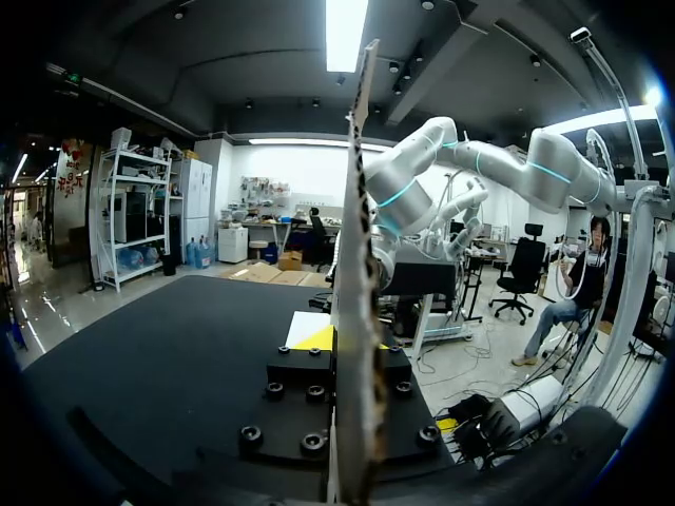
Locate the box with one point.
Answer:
(357, 263)

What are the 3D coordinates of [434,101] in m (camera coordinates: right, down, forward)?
(1.847, -2.856, 3.403)

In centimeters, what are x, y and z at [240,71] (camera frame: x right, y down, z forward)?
(-170.4, -304.7, 266.5)

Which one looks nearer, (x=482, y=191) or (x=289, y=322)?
(x=289, y=322)

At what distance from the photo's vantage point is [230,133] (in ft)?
13.706

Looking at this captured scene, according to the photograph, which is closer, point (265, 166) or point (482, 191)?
point (482, 191)

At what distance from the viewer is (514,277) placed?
7.587 feet

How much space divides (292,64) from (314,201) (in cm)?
295.5

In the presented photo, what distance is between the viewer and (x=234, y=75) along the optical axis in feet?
9.060

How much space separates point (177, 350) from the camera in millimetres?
288

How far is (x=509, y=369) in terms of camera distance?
1166 mm

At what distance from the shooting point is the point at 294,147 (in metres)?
4.726

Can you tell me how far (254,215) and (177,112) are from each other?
113.45 inches

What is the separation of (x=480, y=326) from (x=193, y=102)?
19.196 feet

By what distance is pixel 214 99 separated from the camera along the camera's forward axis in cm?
353.8

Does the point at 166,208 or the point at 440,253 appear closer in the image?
the point at 440,253

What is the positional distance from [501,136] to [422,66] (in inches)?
133.38

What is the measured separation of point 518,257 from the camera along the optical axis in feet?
7.390
